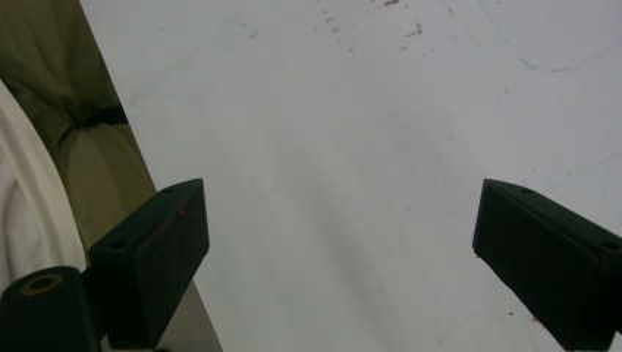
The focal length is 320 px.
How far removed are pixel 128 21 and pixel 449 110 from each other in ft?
0.908

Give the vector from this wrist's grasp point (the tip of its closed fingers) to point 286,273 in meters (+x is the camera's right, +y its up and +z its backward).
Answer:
(-0.026, -0.065, -0.118)

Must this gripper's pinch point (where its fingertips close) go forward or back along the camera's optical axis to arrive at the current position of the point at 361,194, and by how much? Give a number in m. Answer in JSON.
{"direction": "forward", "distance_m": 0.125}

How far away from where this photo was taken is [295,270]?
0.230 metres

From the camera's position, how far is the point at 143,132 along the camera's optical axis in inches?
9.98

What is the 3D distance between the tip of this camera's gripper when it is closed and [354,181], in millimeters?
129

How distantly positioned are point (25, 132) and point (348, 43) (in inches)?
13.10

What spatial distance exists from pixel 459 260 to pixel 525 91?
140 millimetres

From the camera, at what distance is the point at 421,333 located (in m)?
0.220

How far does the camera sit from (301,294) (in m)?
0.228

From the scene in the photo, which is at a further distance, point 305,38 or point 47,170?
point 47,170

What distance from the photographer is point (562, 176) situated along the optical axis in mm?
233

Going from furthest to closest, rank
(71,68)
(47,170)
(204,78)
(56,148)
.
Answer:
(71,68)
(56,148)
(47,170)
(204,78)

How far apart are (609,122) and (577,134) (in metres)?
0.026

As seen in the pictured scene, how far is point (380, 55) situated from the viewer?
254mm

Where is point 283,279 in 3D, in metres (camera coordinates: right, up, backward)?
(-0.019, -0.075, -0.230)

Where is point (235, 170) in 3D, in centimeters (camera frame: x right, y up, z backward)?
(-5.7, 0.3, -24.4)

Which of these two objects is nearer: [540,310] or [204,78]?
[540,310]

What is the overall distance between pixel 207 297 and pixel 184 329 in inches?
1.52

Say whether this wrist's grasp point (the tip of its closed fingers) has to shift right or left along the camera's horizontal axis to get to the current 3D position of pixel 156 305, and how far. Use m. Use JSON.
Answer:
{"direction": "left", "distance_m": 0.042}

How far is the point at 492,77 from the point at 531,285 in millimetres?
218

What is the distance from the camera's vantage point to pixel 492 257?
90 millimetres

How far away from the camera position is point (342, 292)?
226mm

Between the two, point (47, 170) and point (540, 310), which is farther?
point (47, 170)

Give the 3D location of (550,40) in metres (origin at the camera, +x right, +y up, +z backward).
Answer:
(0.190, 0.107, -0.250)

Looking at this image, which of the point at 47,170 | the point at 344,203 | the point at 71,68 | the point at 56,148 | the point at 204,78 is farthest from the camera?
the point at 71,68

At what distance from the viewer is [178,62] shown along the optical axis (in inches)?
10.32
